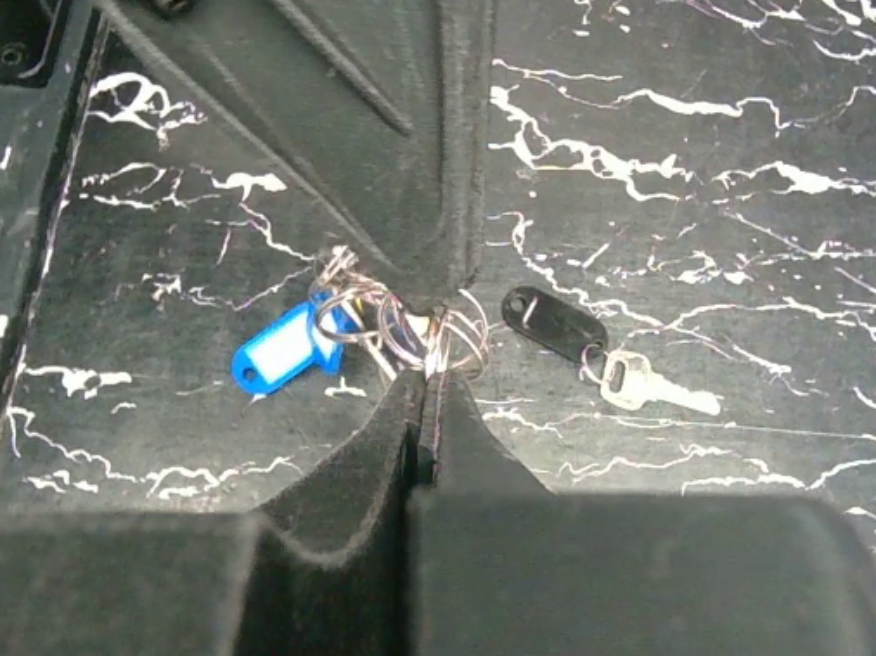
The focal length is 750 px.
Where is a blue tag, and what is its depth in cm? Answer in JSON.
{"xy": [289, 345], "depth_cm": 30.6}
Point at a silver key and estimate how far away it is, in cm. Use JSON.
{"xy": [631, 385], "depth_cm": 32.3}
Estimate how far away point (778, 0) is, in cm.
40.7
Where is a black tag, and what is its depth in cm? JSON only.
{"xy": [539, 315], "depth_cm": 32.9}
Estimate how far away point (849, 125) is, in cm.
38.4
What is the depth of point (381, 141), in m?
0.136
